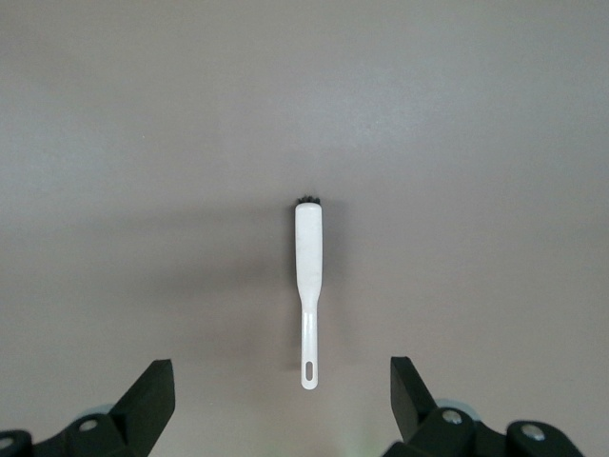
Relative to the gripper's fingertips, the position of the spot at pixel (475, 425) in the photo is lower.
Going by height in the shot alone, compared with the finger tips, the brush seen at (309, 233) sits higher.
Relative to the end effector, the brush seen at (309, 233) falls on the right.
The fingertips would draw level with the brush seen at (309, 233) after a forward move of 37.5 cm.
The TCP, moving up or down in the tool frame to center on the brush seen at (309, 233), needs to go 1.1 cm up.
